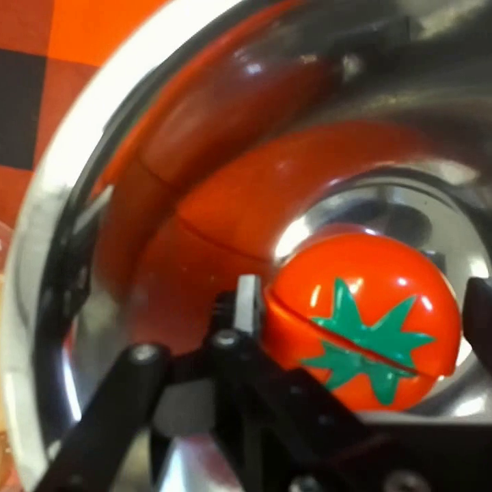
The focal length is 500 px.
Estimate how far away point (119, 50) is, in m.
0.106
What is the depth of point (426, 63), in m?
0.133
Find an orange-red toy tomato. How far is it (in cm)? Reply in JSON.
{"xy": [361, 306], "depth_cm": 13.7}
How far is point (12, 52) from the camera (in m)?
0.175
